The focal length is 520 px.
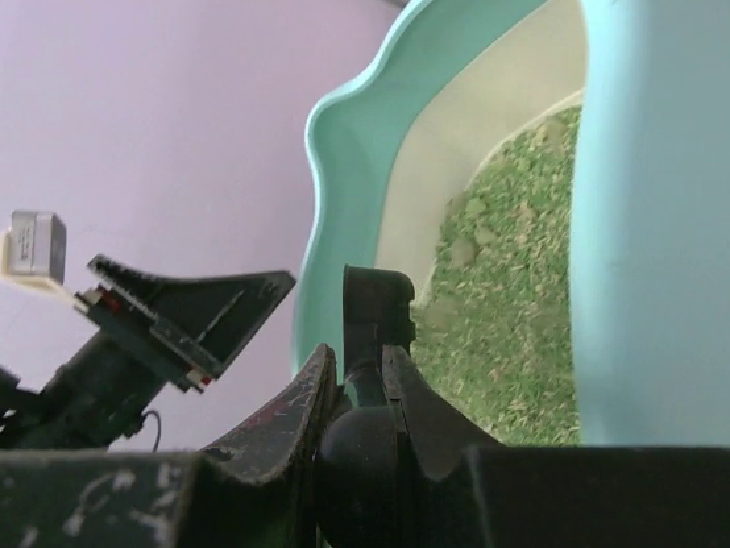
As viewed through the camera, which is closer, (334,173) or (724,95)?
(724,95)

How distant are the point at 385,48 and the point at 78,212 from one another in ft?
1.519

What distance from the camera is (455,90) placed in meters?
0.391

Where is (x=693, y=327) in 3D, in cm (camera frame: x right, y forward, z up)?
(9.1, 13.9, -1.5)

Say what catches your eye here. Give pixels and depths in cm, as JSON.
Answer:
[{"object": "scoop handle", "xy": [377, 298], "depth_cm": 18.7}]

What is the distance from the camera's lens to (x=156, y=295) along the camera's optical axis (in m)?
0.316

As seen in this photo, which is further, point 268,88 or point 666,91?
point 268,88

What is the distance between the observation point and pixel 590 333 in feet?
0.461

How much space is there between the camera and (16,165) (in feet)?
1.949

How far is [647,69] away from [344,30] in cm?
68.3

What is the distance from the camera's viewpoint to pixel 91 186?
62.5 centimetres

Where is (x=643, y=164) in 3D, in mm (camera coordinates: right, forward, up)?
(79, 144, 31)

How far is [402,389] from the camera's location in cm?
10.5

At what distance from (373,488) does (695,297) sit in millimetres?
112

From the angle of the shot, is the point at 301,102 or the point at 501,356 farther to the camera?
the point at 301,102

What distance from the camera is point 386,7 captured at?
2.570ft

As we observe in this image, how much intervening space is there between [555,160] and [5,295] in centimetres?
59.7

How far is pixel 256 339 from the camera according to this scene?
2.314ft
